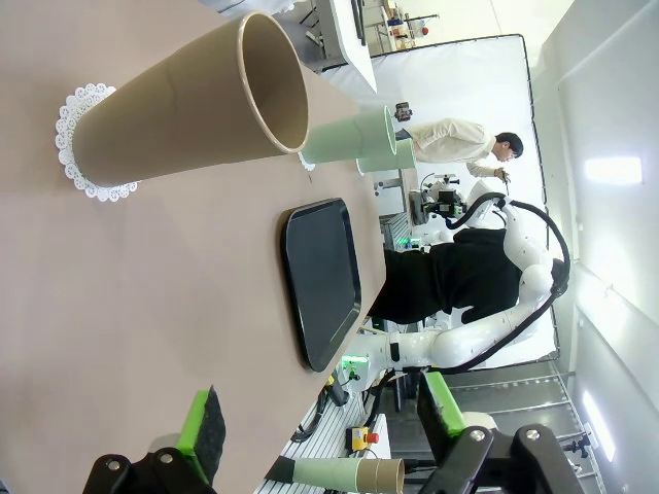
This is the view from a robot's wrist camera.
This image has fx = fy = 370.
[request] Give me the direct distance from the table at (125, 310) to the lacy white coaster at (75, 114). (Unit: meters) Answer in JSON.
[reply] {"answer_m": 0.155}
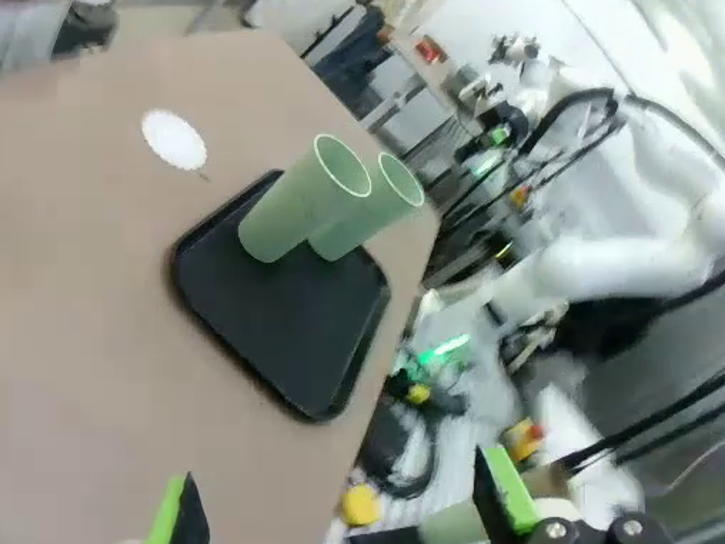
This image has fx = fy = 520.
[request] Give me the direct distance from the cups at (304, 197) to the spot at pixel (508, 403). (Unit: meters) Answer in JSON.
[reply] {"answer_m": 0.919}
